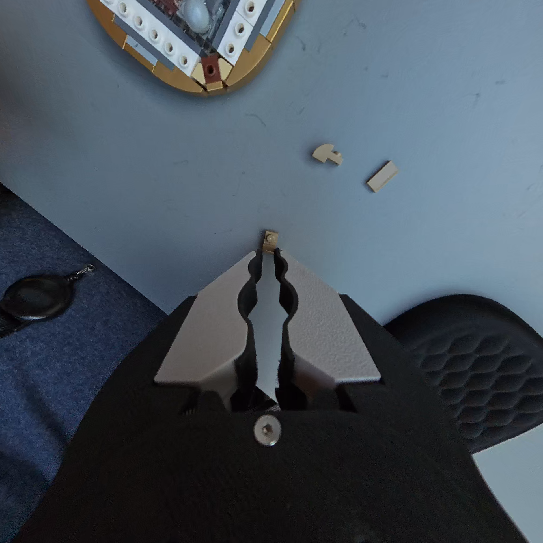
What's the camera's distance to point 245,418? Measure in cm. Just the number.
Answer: 5.2
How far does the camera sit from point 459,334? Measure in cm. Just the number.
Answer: 14.1
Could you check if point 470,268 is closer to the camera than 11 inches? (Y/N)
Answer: Y
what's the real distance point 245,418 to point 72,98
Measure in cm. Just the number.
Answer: 19.7
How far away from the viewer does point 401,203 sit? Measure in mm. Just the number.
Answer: 134
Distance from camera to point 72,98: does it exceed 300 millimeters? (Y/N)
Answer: N
